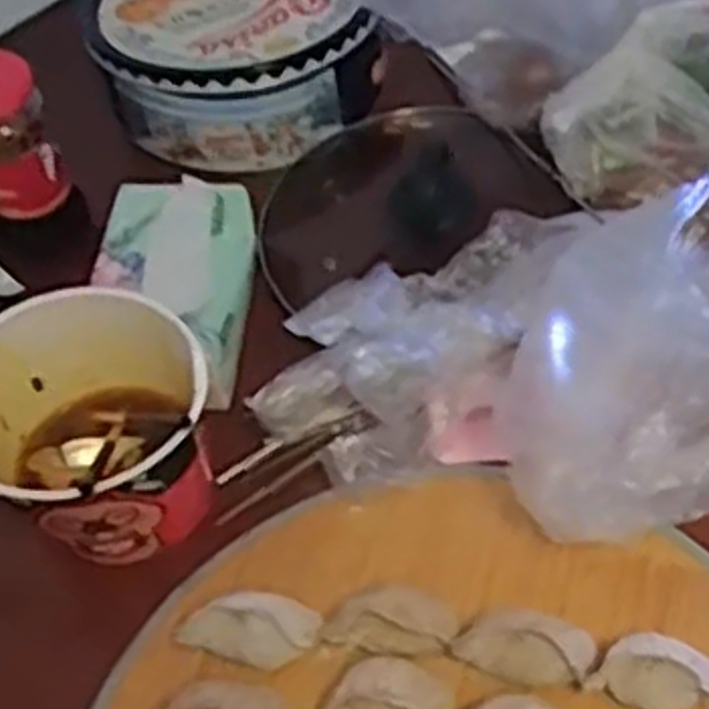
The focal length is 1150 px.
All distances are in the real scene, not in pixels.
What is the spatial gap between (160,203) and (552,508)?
13.14 inches

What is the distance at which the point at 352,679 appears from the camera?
0.598m

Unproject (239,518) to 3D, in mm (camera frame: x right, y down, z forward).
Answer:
(-71, 101, 713)

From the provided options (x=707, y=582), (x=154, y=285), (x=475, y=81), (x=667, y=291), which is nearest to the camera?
(x=667, y=291)

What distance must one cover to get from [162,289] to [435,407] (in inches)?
7.19

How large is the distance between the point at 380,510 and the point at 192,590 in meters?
0.121

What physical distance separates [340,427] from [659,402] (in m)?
0.217

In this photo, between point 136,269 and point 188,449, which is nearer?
point 188,449

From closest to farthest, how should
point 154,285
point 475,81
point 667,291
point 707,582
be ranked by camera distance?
point 667,291, point 707,582, point 154,285, point 475,81

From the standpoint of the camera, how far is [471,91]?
2.861 ft

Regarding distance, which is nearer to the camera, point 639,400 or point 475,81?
point 639,400

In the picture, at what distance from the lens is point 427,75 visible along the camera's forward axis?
1.066 meters

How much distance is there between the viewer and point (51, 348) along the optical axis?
2.334ft

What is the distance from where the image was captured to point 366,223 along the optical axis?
2.999ft

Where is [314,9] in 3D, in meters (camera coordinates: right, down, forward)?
(-0.028, -0.258, 0.913)

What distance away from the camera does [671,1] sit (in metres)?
0.823

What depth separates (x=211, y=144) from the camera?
0.892 metres

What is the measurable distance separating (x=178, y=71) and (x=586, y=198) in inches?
11.81

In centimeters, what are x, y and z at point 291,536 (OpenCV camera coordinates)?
(-3.8, 11.0, 69.3)

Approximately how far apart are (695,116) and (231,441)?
40.8cm

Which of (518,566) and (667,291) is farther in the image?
(518,566)

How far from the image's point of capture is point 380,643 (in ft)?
2.082

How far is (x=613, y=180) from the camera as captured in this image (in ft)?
2.710
